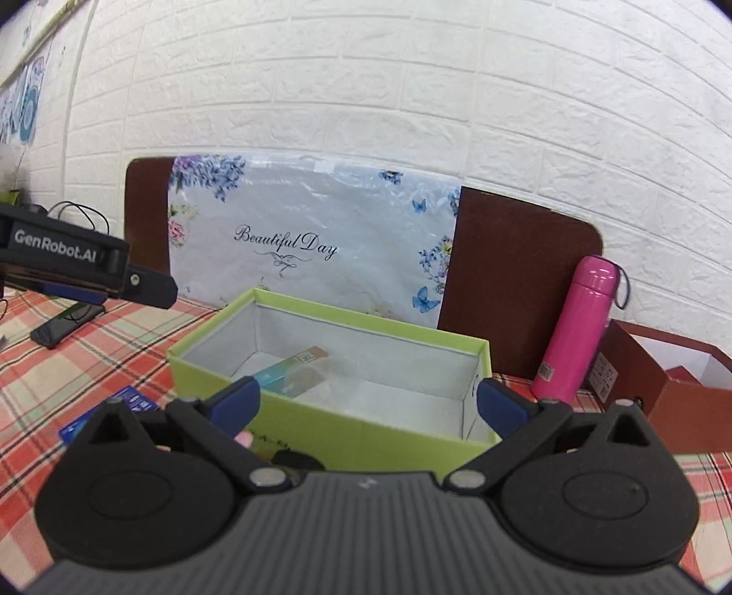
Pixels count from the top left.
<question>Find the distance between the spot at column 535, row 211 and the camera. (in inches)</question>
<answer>The spot at column 535, row 211 lies at roughly 15.5 in from the camera.</answer>
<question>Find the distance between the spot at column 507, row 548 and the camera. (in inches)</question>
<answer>The spot at column 507, row 548 lies at roughly 1.5 in from the camera.</answer>
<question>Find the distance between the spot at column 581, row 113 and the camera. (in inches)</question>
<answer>The spot at column 581, row 113 lies at roughly 13.7 in from the camera.</answer>
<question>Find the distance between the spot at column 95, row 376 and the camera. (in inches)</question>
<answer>The spot at column 95, row 376 lies at roughly 12.3 in from the camera.</answer>
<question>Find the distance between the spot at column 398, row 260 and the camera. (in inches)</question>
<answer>The spot at column 398, row 260 lies at roughly 17.9 in from the camera.</answer>
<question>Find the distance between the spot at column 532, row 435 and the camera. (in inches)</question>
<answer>The spot at column 532, row 435 lies at roughly 2.7 in from the camera.</answer>
